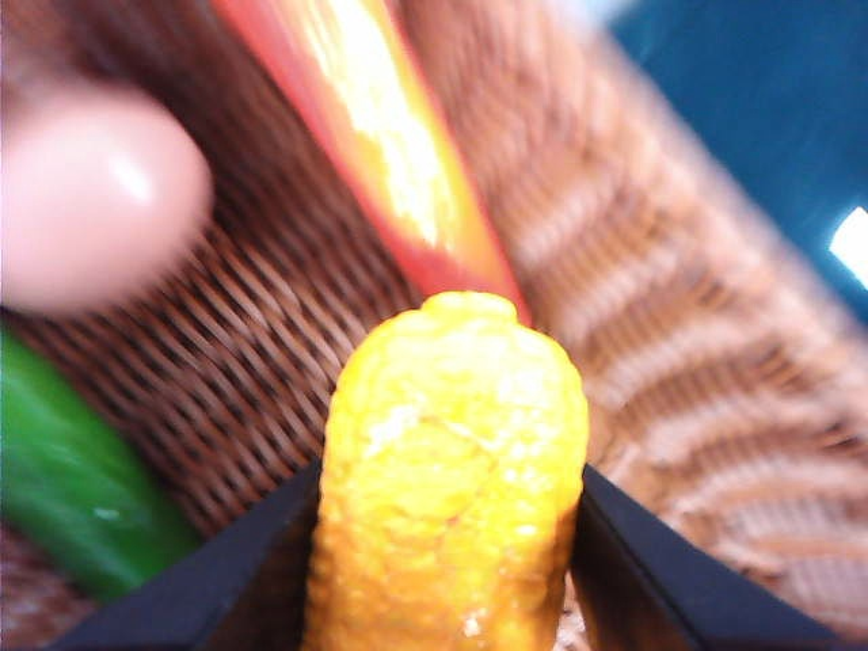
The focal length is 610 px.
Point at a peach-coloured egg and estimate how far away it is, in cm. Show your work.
Position in the image: (106, 179)
Opposite edges: (106, 87), (106, 305)
Size in pixels = 305 - 87 = 218 px
True size: about 5.2 cm
Distance = focal length * true size / size in pixels = 610 * 5.2 / 218 = 14.6 cm
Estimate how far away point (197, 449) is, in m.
0.171
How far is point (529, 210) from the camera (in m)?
0.154
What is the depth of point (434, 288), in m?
0.158
